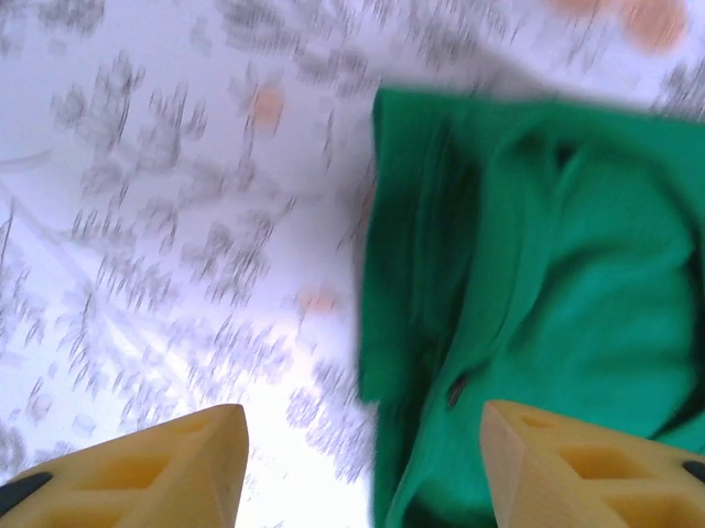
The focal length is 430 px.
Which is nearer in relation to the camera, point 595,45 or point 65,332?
point 65,332

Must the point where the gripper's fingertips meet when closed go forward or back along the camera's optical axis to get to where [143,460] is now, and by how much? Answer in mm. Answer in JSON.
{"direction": "back", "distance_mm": 22}

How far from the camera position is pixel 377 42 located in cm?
16.7

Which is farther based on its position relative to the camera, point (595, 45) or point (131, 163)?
point (595, 45)

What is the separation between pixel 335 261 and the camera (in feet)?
0.558

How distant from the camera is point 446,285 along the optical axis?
155mm

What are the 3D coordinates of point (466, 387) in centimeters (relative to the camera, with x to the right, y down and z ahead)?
(3.9, 4.3, 15.1)

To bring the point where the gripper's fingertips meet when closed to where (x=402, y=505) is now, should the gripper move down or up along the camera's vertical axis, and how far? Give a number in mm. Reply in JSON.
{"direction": "down", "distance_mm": 56}

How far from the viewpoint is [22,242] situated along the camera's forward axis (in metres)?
0.154

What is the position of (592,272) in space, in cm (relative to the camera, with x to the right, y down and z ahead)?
(8.8, 0.3, 15.9)

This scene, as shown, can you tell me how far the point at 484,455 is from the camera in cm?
9.2

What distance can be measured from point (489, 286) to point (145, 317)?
12.5 centimetres

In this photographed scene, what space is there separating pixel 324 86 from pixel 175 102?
0.056 metres

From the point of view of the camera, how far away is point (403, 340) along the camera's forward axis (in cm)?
16.1

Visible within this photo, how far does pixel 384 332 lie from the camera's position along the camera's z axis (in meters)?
0.161

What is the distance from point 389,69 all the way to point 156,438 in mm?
151

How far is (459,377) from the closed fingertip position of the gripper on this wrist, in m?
0.065

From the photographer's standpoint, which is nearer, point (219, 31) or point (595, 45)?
point (219, 31)

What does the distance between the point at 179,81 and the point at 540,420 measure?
0.161m

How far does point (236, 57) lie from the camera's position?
16.1cm

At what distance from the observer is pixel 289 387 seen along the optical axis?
170 millimetres

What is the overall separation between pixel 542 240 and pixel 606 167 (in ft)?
0.145

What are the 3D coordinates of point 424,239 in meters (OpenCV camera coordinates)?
(0.025, -0.009, 0.155)

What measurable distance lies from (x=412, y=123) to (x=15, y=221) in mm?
147

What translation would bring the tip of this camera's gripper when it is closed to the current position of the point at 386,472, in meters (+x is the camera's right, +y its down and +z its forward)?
(0.010, 0.049, 0.077)
